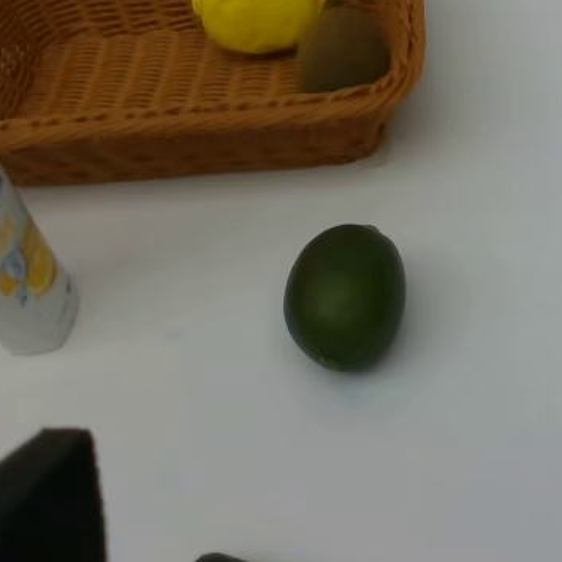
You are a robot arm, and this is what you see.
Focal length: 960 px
Must the gripper travel right to line up horizontally with the lime, which stays where it is? Reply YES or NO. NO
For the kiwi to come in line with the fixed gripper, does it have to move right? Reply YES or NO. YES
gripper close to the orange-tan basket seen at (138, 141): should it move right or left to back off? right
To reach the kiwi in this image, which way should the lime go vertically? up
Up or down in the image: which way must the kiwi move to reach the orange-tan basket seen at (138, 141)? down
